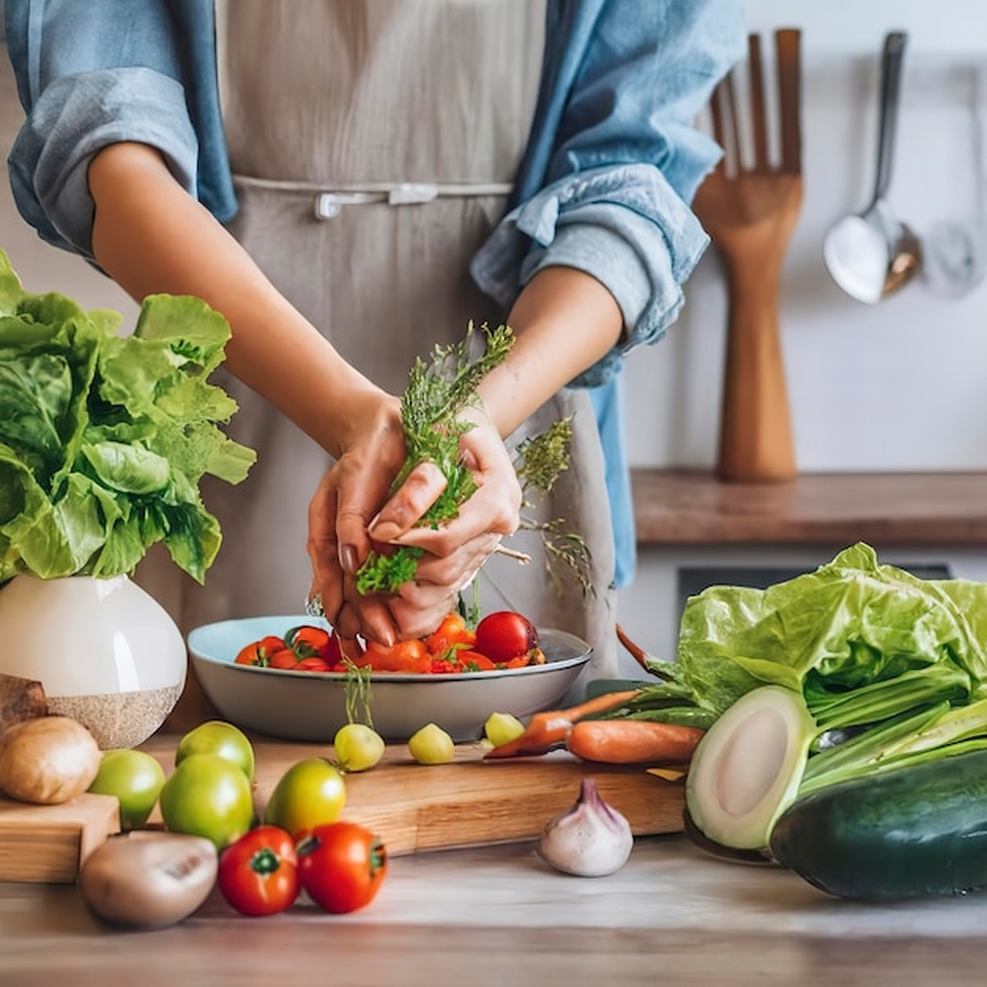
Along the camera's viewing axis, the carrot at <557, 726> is 1.3 metres out.
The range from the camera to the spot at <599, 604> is 1.8 metres.
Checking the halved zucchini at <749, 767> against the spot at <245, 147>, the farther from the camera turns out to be the spot at <245, 147>.
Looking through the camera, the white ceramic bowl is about 1.4 metres away.
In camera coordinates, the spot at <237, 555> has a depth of 1.8 metres.
